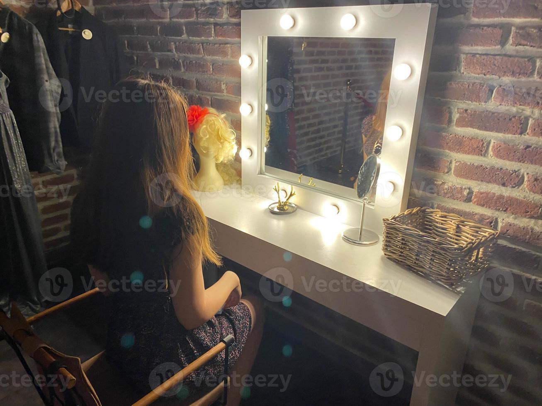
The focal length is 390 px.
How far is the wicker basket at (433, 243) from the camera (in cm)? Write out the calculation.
Opposite edges: (382, 222), (488, 263)
Physical size ≈ 32.6 cm
Size in the image = √((488 − 382)² + (263 − 222)²) = 114 px
Distance = focal length × physical size ÷ size in the image = 390 × 32.6 ÷ 114 = 111.5 cm
